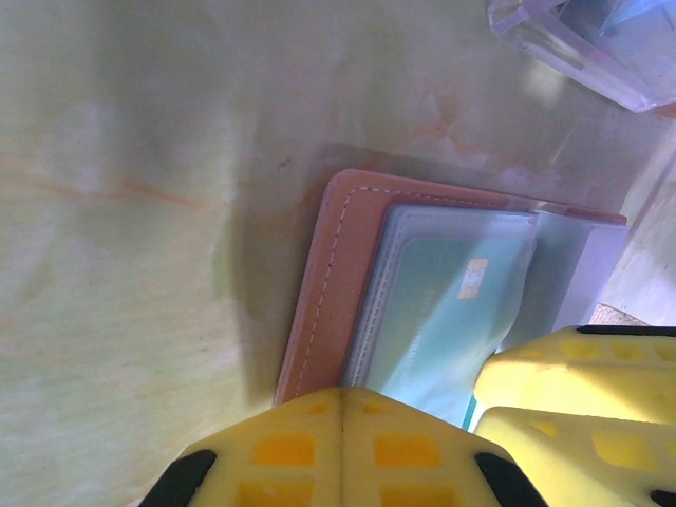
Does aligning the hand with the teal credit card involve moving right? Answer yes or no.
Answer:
Yes.
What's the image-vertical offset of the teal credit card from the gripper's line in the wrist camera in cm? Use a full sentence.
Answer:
According to the wrist camera, the teal credit card sits relative to the claw's center line at 1.5 centimetres up.
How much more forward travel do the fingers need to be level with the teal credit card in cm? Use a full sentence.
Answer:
Counting only the direction the gripper points, the teal credit card is ahead of the jaw tips by 1.2 centimetres.
